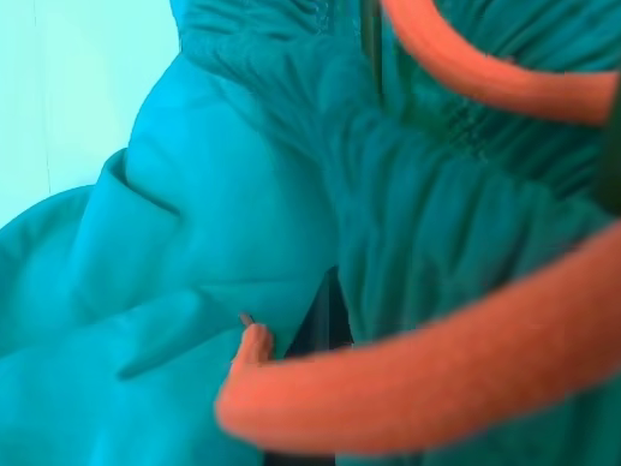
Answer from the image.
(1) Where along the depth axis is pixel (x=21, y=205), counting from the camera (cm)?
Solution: 19.8 centimetres
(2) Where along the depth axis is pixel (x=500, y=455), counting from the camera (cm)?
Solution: 6.5 centimetres
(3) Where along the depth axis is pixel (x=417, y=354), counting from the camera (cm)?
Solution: 5.8 centimetres
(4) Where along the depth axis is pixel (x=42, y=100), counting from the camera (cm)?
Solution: 19.7 centimetres
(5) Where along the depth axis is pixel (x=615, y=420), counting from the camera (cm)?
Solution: 6.8 centimetres
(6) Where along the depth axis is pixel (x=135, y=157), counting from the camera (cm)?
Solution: 13.8 centimetres
